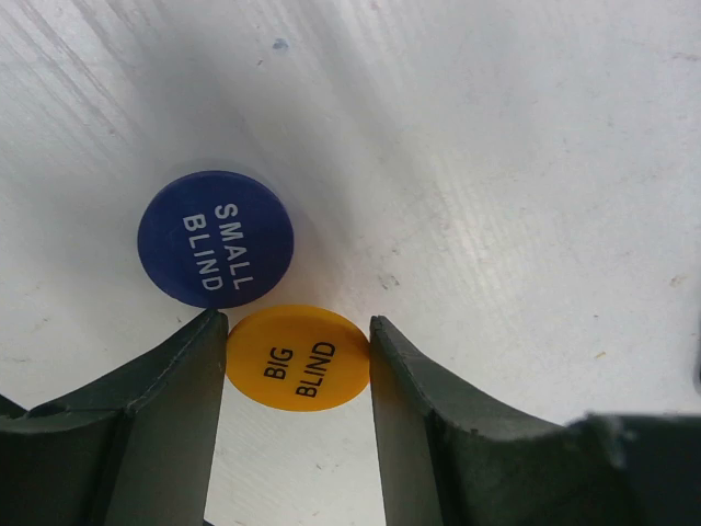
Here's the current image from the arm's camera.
In camera coordinates, the surface at (409, 126) has a depth of 14 cm.
In camera coordinates, the surface at (399, 81) has a depth of 13 cm.
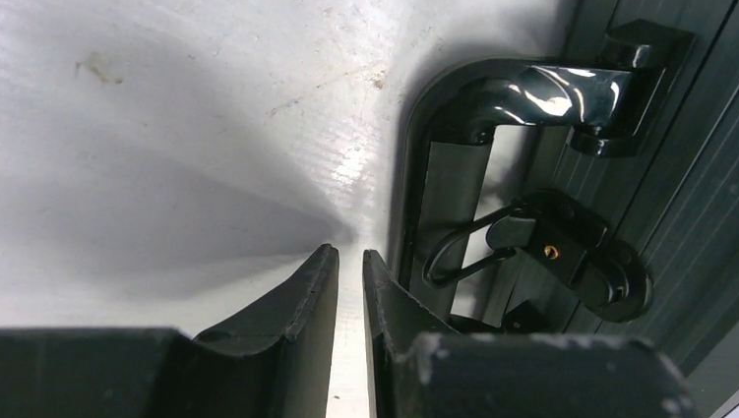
In camera coordinates, the surface at (331, 127) has a depth of 13 cm.
In camera coordinates, the surface at (306, 358) has a depth of 9 cm.
